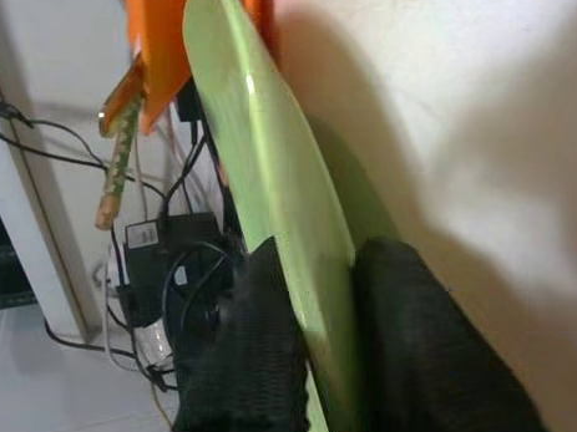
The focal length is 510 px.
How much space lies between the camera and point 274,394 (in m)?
0.06

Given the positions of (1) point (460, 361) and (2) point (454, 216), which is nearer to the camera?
(1) point (460, 361)

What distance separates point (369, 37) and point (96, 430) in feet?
2.24

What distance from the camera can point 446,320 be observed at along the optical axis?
6.8 centimetres

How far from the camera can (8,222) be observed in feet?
1.89

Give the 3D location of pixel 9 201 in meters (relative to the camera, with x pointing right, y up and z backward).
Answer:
(-0.310, 0.016, -0.559)

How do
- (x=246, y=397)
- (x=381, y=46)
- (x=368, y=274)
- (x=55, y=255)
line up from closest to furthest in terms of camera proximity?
(x=246, y=397)
(x=368, y=274)
(x=381, y=46)
(x=55, y=255)

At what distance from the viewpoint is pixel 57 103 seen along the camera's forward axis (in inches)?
20.79

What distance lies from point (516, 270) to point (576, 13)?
0.04m

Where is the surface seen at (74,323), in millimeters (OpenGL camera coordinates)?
(-306, -155, -714)

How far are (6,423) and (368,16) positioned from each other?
74.7cm

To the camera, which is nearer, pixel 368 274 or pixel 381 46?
pixel 368 274

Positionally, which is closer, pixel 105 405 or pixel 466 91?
pixel 466 91

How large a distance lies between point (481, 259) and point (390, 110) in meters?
0.04

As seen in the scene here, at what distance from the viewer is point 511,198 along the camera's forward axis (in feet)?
0.27

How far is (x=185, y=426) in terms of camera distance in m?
0.06

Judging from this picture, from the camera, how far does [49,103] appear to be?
0.53m

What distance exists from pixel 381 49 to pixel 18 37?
1.555 ft

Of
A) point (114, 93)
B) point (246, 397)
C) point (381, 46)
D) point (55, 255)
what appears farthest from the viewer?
point (55, 255)

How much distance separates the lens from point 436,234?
107 millimetres

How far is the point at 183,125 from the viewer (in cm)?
54.9

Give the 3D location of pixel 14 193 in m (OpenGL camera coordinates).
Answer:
(-0.302, 0.024, -0.556)

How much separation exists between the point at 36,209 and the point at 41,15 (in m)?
0.22
